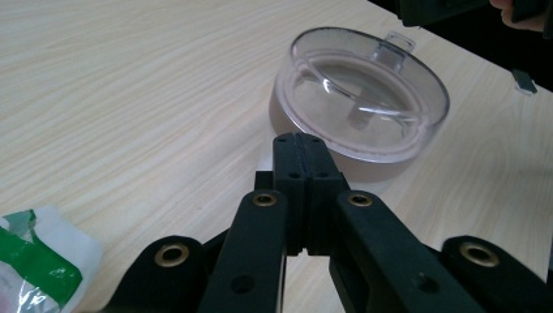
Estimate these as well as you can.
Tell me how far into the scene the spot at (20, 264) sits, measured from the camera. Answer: 10.4 centimetres
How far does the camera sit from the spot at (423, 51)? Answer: 37.9 centimetres
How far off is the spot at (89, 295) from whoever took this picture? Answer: 14.9 centimetres
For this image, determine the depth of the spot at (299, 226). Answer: 8.5 centimetres
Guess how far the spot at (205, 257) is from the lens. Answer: 6.1 centimetres
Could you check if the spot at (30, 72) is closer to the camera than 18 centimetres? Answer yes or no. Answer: no
